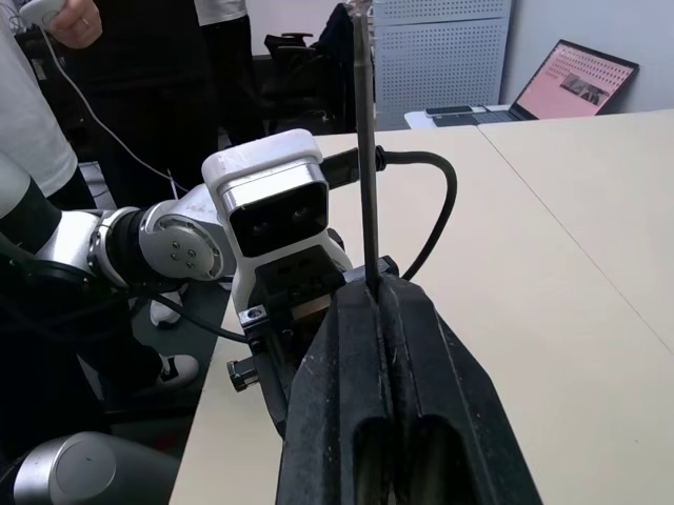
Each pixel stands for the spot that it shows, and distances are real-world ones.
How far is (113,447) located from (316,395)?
0.431m

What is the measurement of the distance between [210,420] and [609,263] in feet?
1.434

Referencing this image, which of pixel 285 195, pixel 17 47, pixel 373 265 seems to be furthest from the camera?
pixel 17 47

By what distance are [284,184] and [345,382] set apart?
103 millimetres

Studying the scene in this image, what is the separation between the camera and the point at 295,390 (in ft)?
0.212

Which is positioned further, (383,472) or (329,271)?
(329,271)

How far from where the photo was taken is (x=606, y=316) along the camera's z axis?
38.3 centimetres

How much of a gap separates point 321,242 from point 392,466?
5.37 inches

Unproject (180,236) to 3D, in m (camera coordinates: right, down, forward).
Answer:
(-0.096, -0.013, 0.268)

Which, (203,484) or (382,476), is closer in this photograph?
(382,476)

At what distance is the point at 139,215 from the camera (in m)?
0.300

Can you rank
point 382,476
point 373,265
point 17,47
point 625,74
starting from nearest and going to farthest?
1. point 382,476
2. point 373,265
3. point 17,47
4. point 625,74

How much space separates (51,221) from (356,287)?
1.041ft

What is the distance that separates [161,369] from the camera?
3.455 feet

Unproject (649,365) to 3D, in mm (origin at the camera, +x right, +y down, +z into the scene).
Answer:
(267, 91, 336)

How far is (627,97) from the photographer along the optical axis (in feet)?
3.344

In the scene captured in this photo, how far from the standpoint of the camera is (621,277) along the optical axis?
0.426 m

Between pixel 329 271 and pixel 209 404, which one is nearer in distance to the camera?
pixel 329 271

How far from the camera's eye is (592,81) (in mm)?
1073

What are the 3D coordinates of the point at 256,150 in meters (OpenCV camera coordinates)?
(-0.028, -0.041, 0.158)

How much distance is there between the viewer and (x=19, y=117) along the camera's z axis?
0.664 metres

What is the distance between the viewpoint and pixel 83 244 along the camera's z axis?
0.313m
